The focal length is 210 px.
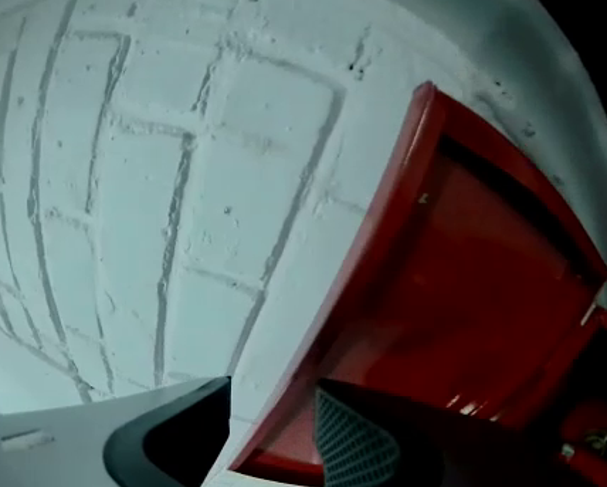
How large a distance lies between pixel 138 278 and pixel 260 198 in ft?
0.321

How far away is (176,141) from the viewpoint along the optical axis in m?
0.097

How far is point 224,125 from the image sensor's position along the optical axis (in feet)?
0.319

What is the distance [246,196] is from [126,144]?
7.6 cm

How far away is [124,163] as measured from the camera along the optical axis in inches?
3.78

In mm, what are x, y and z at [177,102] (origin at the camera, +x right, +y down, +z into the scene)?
(-61, -74, 91)

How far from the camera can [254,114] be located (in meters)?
0.097

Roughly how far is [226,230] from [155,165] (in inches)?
2.11

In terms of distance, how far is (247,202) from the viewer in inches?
4.29

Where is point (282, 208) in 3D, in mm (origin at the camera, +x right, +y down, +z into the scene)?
(-10, -18, 111)

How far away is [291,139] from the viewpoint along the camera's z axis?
10.2 centimetres

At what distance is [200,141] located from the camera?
0.098 m

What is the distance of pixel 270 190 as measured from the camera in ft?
0.355

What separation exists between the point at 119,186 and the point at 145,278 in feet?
0.198

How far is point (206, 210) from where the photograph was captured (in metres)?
0.108

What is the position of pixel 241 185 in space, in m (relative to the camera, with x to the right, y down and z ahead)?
(-0.031, -0.030, 0.106)
